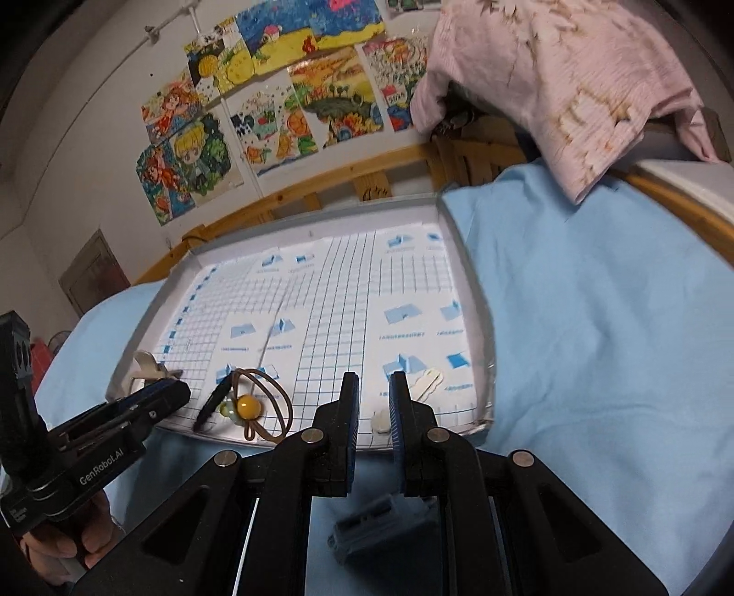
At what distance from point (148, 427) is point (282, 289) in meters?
0.183

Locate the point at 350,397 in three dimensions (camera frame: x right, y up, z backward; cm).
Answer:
(-0.7, -3.2, -10.0)

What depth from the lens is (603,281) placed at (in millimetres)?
141

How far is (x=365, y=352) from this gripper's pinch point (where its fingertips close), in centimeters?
6.8

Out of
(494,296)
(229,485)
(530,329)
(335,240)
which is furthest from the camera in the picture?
(335,240)

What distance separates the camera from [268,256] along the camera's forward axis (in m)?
0.322

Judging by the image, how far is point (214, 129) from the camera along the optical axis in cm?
80.6

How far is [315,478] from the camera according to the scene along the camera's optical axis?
0.213ft

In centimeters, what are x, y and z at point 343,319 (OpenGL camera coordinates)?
(-2.0, -0.7, -22.4)

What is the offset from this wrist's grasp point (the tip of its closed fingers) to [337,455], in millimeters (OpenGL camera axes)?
(-10, -5, 56)

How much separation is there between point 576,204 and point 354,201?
2.908 feet

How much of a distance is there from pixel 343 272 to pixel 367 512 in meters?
0.210

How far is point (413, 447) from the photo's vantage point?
7.5 centimetres

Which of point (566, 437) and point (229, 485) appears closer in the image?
point (229, 485)

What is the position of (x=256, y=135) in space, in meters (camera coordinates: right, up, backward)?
(-0.420, 0.652, -0.844)

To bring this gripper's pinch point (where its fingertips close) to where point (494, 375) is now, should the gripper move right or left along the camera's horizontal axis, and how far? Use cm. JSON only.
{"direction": "right", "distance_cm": 6.0}

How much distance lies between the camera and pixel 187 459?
166 mm

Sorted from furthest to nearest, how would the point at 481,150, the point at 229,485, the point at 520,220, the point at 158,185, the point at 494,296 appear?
the point at 158,185 → the point at 481,150 → the point at 520,220 → the point at 494,296 → the point at 229,485

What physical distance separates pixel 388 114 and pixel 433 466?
41.48 inches

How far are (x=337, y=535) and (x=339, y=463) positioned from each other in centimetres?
5.1

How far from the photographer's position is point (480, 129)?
0.582m

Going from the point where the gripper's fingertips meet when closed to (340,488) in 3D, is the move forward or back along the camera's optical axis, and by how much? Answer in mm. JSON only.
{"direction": "back", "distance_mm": 65}

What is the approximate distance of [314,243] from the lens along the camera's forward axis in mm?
318

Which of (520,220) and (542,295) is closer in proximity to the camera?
(542,295)

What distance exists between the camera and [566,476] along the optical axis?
83 millimetres

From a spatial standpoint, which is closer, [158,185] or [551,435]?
[551,435]

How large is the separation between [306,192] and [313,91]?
39.0 centimetres
